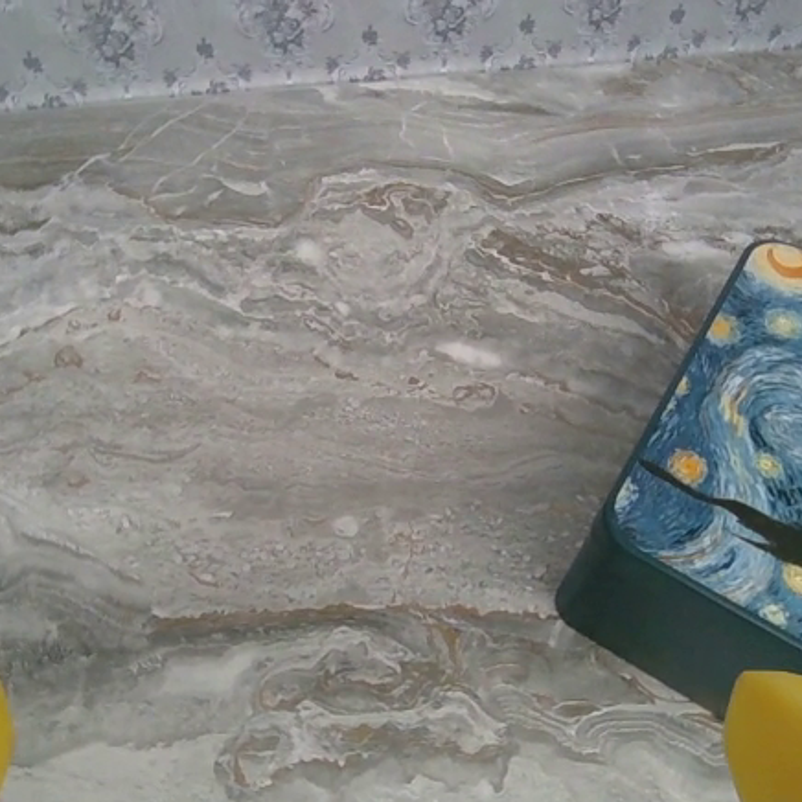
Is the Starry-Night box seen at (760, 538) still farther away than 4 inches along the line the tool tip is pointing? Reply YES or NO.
YES

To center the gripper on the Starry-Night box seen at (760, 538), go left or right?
Right!

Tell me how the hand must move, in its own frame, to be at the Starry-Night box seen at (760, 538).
Right: 4.9 inches, down: 2.1 inches, forward: 4.8 inches

